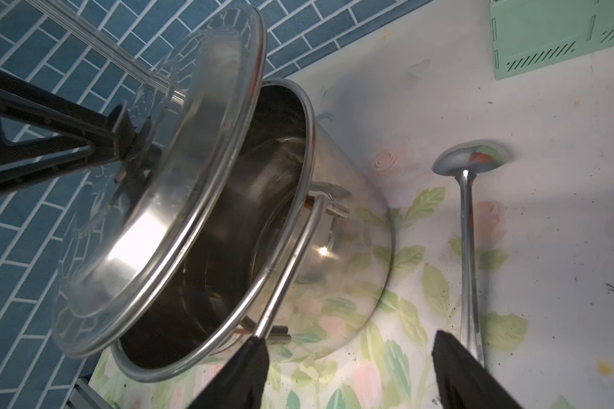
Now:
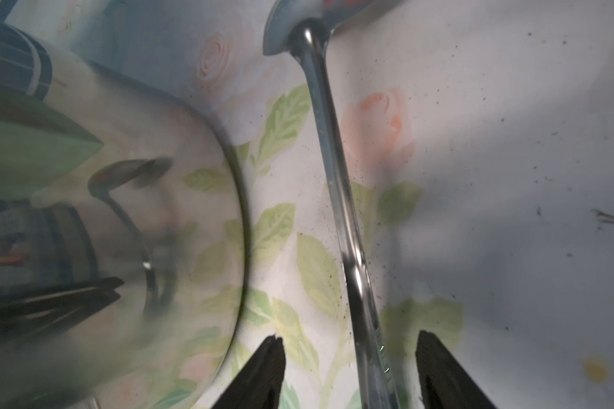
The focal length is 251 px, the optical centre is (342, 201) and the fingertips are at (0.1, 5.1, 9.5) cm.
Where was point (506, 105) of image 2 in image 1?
[560, 223]
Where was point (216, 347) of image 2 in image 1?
[350, 318]
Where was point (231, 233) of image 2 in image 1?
[381, 254]
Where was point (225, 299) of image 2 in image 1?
[366, 291]
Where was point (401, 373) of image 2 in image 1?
[485, 354]
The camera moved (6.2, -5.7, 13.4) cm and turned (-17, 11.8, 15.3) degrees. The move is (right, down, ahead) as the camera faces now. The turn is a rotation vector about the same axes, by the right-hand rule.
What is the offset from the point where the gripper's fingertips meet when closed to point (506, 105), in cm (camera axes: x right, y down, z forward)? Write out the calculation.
Same point in image 1: (560, 223)
Lens distortion: small
Corrected for the turn = (560, 223) rotated by (17, -11.8, -15.3) degrees = (479, 103)
Disparity in x = 479 - 506 = -27 px
Pixels from centre = 479 - 342 = 137 px
Depth = (focal length * move right - pixels from centre * move ahead) / disparity = (251 * 6.2 - 137 * 13.4) / (-27) = (1556.2 - 1835.8) / (-27) = -279.6 / (-27) = 10.4 cm
Right of the camera ≈ 6.8 cm
Down from the camera ≈ -3.7 cm
From the fingertips = (right, down, depth) - fingertips = (6.8, -3.7, 10.4) - (0.1, 5.1, 9.5) = (6.7, -8.8, 0.9) cm
Between the fingers? no
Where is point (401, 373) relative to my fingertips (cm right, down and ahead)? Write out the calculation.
Same point in image 1: (485, 354)
Lens distortion: small
Corrected for the turn = (485, 354) rotated by (17, -11.8, -15.3) degrees = (432, 229)
Disparity in y = 229 - 373 = -144 px
Pixels from centre = 229 - 201 = 28 px
Depth = (focal length * move down - pixels from centre * move ahead) / disparity = (251 * (-5.7) - 28 * 13.4) / (-144) = (-1430.7 - 375.2) / (-144) = -1805.9 / (-144) = 12.5 cm
Right of the camera ≈ 2.9 cm
Down from the camera ≈ 8.0 cm
From the fingertips = (right, down, depth) - fingertips = (2.9, 8.0, 12.5) - (0.1, 5.1, 9.5) = (2.8, 2.9, 3.0) cm
Between the fingers? no
